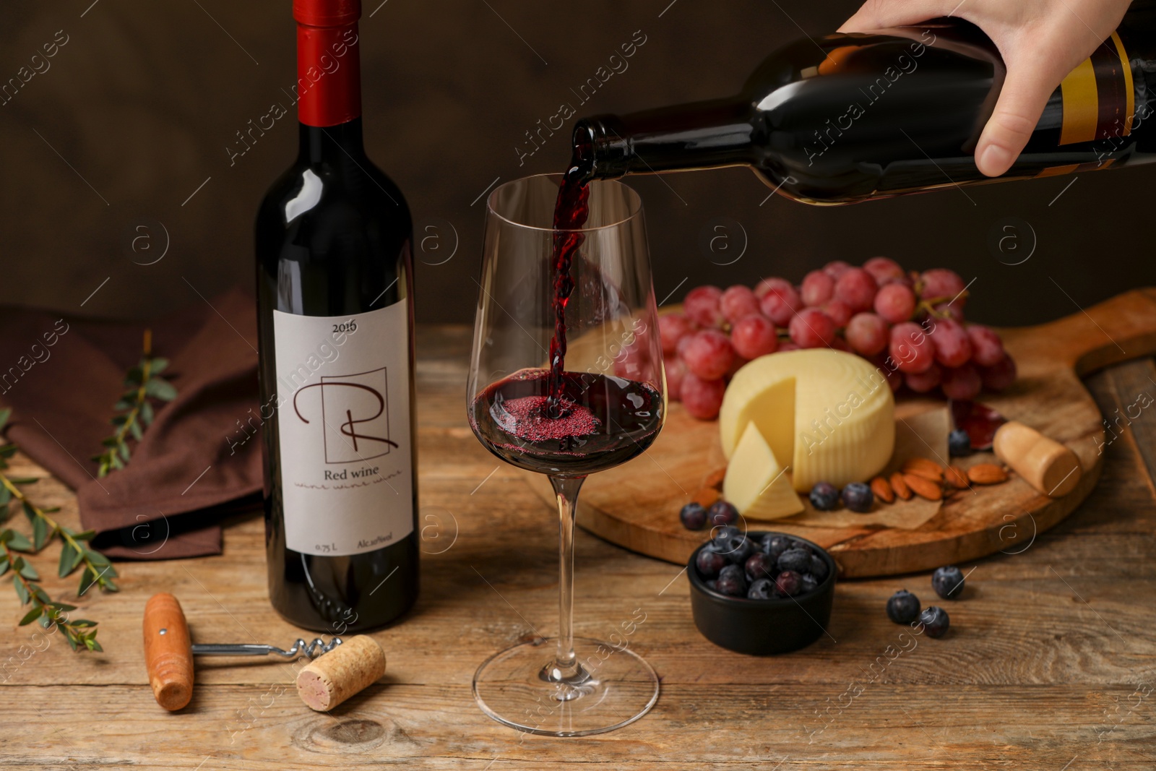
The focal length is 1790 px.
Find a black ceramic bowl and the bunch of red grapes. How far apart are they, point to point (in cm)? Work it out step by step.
Black ceramic bowl: pixel (762, 613), depth ≈ 82.6 cm
Bunch of red grapes: pixel (839, 323), depth ≈ 106.6 cm
Offset across the image ≈ 15.9 cm
Depth offset = 106.6 − 82.6 = 24.0 cm
Straight-line distance = √(offset across the image² + depth offset²) = √(15.9² + 24.0²) = 28.8 cm
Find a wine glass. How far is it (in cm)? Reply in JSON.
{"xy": [564, 420], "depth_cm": 76.6}
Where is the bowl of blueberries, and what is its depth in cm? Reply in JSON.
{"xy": [761, 591], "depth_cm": 83.4}
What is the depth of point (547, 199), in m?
0.786
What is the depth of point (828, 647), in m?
0.842
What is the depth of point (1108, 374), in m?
1.140
